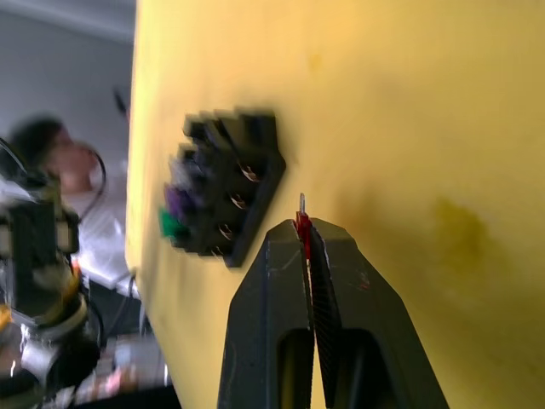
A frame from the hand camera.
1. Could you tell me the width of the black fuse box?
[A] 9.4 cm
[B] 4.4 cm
B
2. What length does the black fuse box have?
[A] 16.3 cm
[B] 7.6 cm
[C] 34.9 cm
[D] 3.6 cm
B
